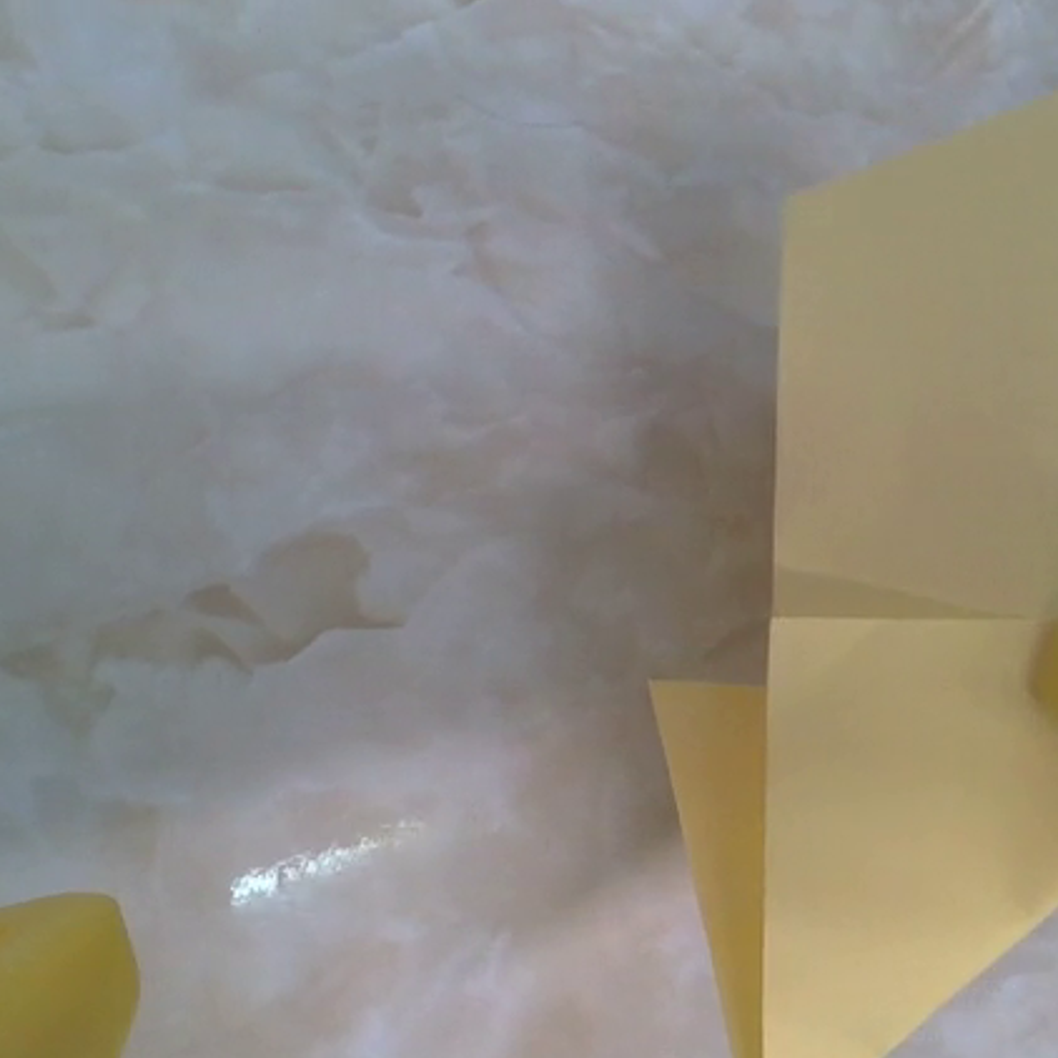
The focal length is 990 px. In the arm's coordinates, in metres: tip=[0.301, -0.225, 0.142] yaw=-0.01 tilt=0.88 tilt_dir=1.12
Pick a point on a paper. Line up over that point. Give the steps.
Paper: pixel (958, 813)
Spot straight below the gripper: (334, 932)
Error right in the image ≈ 0.073 m
Error up in the image ≈ 0.020 m
Image right, in the arm's axes = (cos(yaw), sin(yaw)) = (cos(-0.01), sin(-0.01)) = (1.000, -0.010)
Image up, in the arm's axes = (-sin(yaw), cos(yaw)) = (0.010, 1.000)
Move = error right × image right + error up × image up = 0.073 × (1.000, -0.010) + 0.020 × (0.010, 1.000) = (0.073, 0.019) m
Target = tip + move = (0.301, -0.225) + (0.073, 0.019) = (0.374, -0.206) m
Length of the move = √(0.073² + 0.019²) = 0.075 m
Lined up already (within 0.02 m)? 0.075 ≥ 0.02, so no
